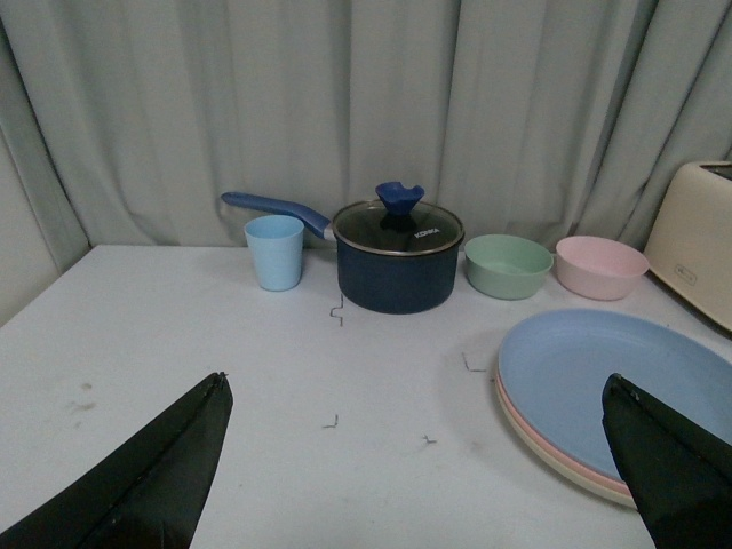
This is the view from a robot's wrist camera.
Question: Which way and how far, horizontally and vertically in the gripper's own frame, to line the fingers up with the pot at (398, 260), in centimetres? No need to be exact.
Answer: right 3; down 17

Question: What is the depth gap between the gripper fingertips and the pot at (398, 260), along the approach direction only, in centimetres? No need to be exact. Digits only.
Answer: 39

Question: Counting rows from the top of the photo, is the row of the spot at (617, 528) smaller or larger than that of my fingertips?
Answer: larger

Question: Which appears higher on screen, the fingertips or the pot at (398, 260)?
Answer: the pot at (398, 260)

